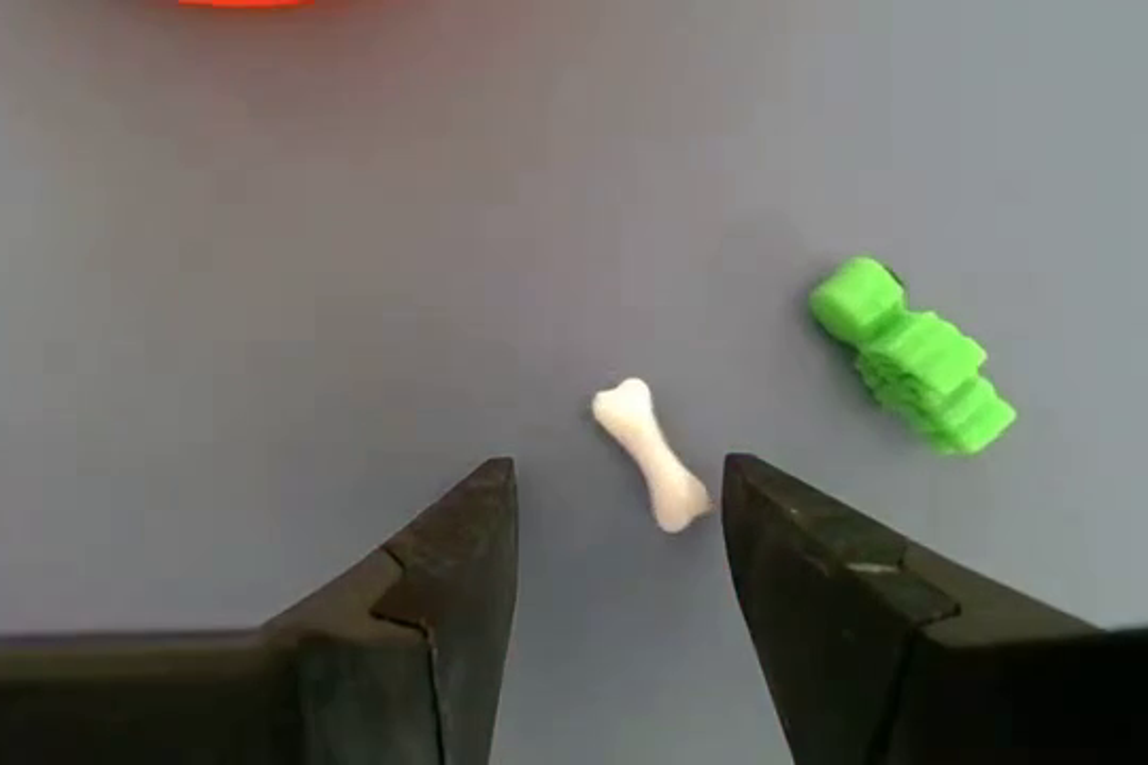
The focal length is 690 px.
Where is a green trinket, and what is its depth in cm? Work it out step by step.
Pixel: (910, 353)
Edges: (820, 286), (1002, 433)
Apparent size = √((1002 - 820)² + (433 - 286)²) = 234 px
Real size ≈ 3.5 cm
Depth = focal length × real size / apparent size = 690 × 3.5 / 234 = 10.3 cm
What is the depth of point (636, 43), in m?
0.113
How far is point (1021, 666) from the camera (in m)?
0.046
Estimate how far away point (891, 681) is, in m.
0.061
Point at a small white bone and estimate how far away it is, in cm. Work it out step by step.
Pixel: (649, 455)
Edges: (613, 388), (690, 523)
Apparent size = √((690 - 613)² + (523 - 388)²) = 155 px
Real size ≈ 2.5 cm
Depth = focal length × real size / apparent size = 690 × 2.5 / 155 = 11.1 cm
